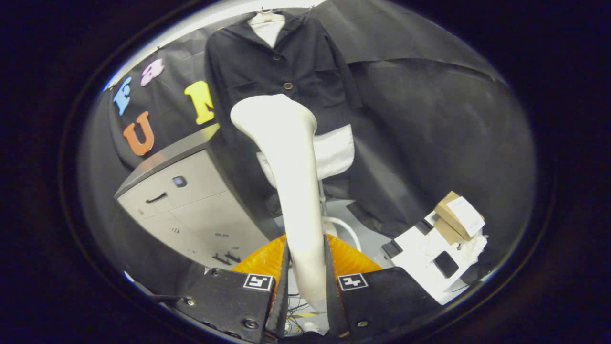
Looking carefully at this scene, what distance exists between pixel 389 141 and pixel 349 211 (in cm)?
88.1

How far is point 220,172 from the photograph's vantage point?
33.9 centimetres

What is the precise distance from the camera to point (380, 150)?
794mm

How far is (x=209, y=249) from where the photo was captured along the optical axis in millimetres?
497

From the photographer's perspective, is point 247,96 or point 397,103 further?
point 397,103

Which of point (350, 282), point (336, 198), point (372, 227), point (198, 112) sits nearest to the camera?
point (350, 282)

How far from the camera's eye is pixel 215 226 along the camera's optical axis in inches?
17.09

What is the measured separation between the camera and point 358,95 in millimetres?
464

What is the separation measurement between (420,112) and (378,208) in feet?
2.839

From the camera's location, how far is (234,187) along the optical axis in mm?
391

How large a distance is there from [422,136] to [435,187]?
0.941 ft

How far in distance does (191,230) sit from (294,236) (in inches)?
21.58

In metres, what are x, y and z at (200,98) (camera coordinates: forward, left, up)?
(0.599, 0.632, 0.504)

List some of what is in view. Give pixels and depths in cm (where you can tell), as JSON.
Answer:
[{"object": "steamer", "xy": [286, 163]}, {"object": "dark jacket", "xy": [286, 62], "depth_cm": 30.7}]

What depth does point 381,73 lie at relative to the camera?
464 millimetres

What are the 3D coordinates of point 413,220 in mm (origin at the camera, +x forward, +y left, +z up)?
(776, -661, -338)

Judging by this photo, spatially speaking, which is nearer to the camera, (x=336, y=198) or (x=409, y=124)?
(x=409, y=124)

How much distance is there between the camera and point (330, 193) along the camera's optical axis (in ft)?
4.683
